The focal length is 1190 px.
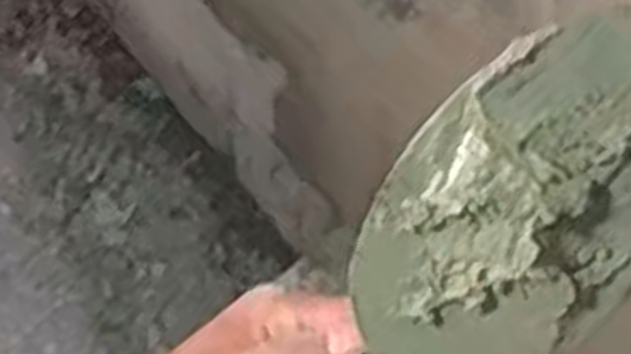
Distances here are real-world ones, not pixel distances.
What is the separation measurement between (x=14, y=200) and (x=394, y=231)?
5.848ft

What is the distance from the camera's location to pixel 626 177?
1.495 feet

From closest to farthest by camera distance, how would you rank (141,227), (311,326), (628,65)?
(628,65)
(311,326)
(141,227)

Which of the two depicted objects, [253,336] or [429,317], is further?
[253,336]

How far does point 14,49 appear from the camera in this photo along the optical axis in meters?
2.208

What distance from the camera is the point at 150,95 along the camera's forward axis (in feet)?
6.958

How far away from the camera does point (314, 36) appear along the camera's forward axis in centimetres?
119.3

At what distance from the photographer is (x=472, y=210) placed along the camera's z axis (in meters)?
0.436

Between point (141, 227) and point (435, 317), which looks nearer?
point (435, 317)

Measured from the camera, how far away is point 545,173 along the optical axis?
432 mm

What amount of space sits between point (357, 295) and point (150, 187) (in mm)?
1646

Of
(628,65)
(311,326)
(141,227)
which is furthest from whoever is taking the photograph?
(141,227)

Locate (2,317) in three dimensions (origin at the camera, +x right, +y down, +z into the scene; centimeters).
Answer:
(-53.8, 24.1, 208.0)

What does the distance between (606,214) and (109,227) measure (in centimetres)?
167.9

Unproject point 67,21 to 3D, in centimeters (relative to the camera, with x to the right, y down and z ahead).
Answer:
(-45.8, -28.8, 219.6)

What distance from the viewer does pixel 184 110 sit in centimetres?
201.8

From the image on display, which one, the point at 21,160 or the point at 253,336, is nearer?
the point at 253,336

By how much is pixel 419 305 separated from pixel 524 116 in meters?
0.082

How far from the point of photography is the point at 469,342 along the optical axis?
0.457m

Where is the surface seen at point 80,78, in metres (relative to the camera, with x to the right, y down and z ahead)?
(-0.425, -0.178, 2.162)

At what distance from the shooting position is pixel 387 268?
449mm

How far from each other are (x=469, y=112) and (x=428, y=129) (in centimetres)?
1.6

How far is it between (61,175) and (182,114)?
267 mm
